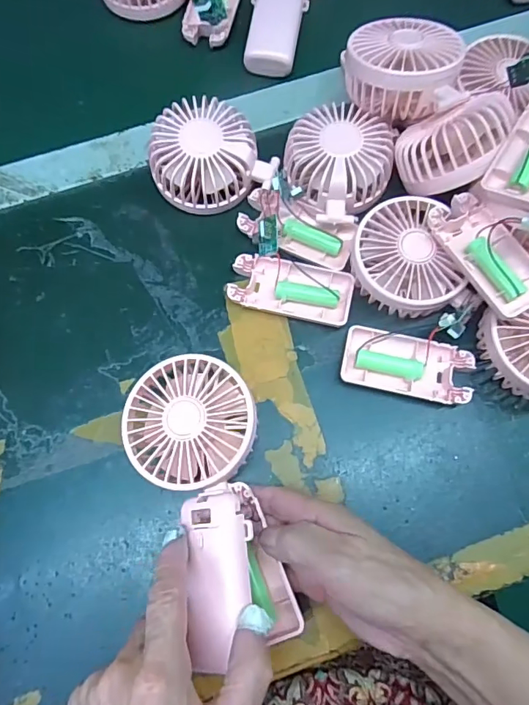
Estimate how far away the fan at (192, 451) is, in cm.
29.7
